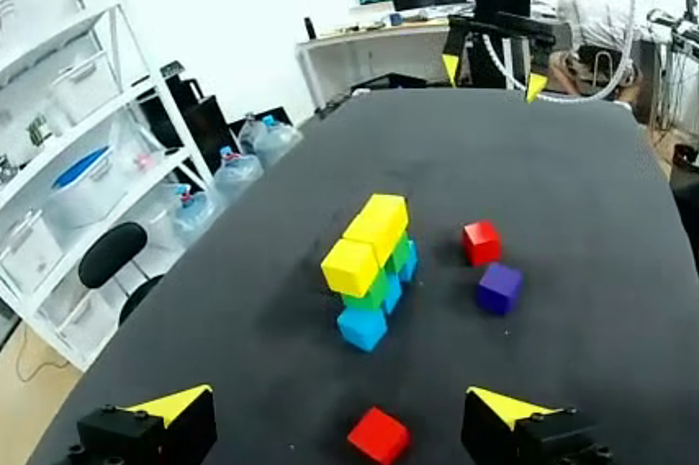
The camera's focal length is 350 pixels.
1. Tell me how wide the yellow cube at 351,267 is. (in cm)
Around 3.9 centimetres.
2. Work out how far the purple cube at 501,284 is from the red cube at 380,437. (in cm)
Around 16.2 centimetres.
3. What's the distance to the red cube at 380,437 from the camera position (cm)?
Around 21.4 centimetres.
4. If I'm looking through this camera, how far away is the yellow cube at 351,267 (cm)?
Around 25.3 centimetres.
